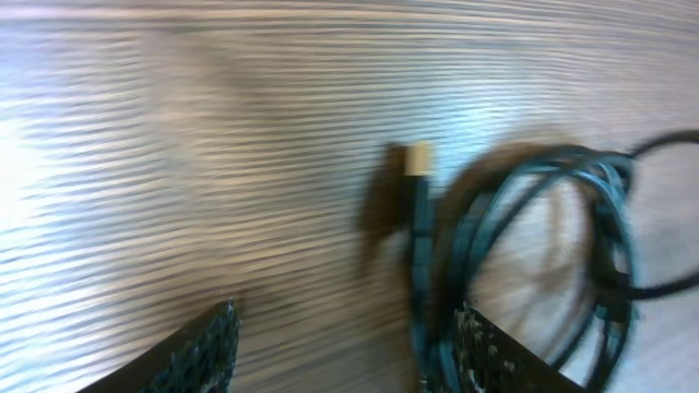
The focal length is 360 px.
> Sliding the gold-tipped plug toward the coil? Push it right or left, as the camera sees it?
Right.
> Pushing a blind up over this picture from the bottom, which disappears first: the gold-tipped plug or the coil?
The coil.
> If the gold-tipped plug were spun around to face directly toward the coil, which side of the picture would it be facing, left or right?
Right.
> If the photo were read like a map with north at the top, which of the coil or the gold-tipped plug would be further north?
The gold-tipped plug.
